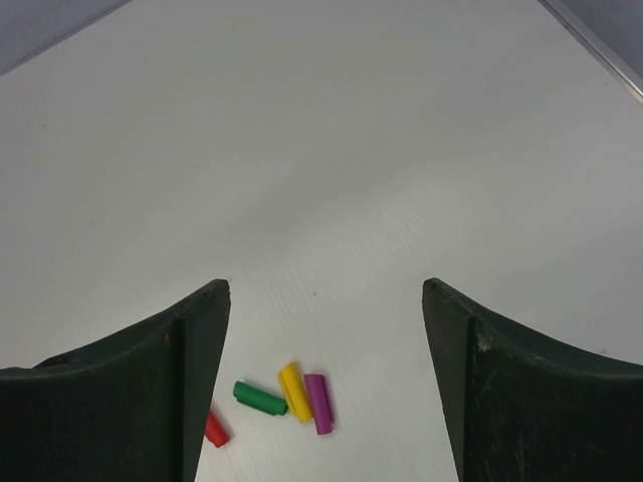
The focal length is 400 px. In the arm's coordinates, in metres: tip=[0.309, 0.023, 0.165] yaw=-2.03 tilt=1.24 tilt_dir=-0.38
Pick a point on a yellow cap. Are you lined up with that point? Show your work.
Yellow cap: pixel (288, 377)
Going straight down, the gripper lands at: (371, 335)
Gap right in the picture ≈ -0.059 m
Gap up in the picture ≈ -0.029 m
Picture right, in the arm's axes = (cos(yaw), sin(yaw)) = (cos(-2.03), sin(-2.03)) = (-0.443, -0.896)
Picture up, in the arm's axes = (-sin(yaw), cos(yaw)) = (0.896, -0.443)
Move = gap right * picture right + gap up * picture up = -0.059 * (-0.443, -0.896) + (-0.029) * (0.896, -0.443) = (0.000, 0.066) m
Target = tip + move = (0.309, 0.023) + (0.000, 0.066) = (0.309, 0.089) m
Distance to move = sqrt(0.000^2 + 0.066^2) = 0.066 m
Lined up (within 0.02 m)? 0.066 >= 0.02, so no
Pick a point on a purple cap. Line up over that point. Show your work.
Purple cap: pixel (315, 382)
Going straight down, the gripper lands at: (371, 335)
Gap right in the picture ≈ -0.040 m
Gap up in the picture ≈ -0.033 m
Picture right, in the arm's axes = (cos(yaw), sin(yaw)) = (cos(-2.03), sin(-2.03)) = (-0.443, -0.896)
Picture up, in the arm's axes = (-sin(yaw), cos(yaw)) = (0.896, -0.443)
Move = gap right * picture right + gap up * picture up = -0.040 * (-0.443, -0.896) + (-0.033) * (0.896, -0.443) = (-0.012, 0.050) m
Target = tip + move = (0.309, 0.023) + (-0.012, 0.050) = (0.297, 0.073) m
Distance to move = sqrt((-0.012)^2 + 0.050^2) = 0.051 m
Lined up before moving (within 0.02 m)? 0.051 >= 0.02, so no
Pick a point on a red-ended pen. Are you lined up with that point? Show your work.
Red-ended pen: pixel (217, 436)
Going straight down, the gripper lands at: (371, 335)
Gap right in the picture ≈ -0.112 m
Gap up in the picture ≈ -0.070 m
Picture right, in the arm's axes = (cos(yaw), sin(yaw)) = (cos(-2.03), sin(-2.03)) = (-0.443, -0.896)
Picture up, in the arm's axes = (-sin(yaw), cos(yaw)) = (0.896, -0.443)
Move = gap right * picture right + gap up * picture up = -0.112 * (-0.443, -0.896) + (-0.070) * (0.896, -0.443) = (-0.013, 0.131) m
Target = tip + move = (0.309, 0.023) + (-0.013, 0.131) = (0.296, 0.154) m
Distance to move = sqrt((-0.013)^2 + 0.131^2) = 0.132 m
Lined up (within 0.02 m)? 0.132 >= 0.02, so no
